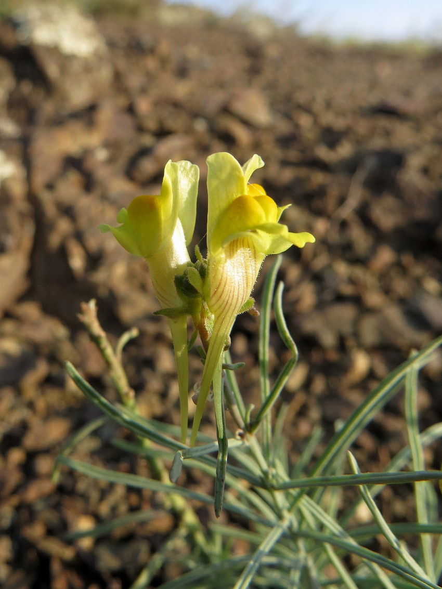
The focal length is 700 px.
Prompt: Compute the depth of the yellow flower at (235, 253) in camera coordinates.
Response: Looks like 2.9 in.

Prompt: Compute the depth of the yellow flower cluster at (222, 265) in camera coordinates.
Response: Looks like 2.9 in.

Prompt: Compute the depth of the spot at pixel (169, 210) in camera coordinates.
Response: Looks like 3.0 in.

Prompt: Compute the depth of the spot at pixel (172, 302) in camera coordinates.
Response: Looks like 3.1 in.

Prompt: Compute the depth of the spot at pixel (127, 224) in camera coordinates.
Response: Looks like 3.0 in.

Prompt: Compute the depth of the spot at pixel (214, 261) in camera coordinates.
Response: Looks like 2.9 in.

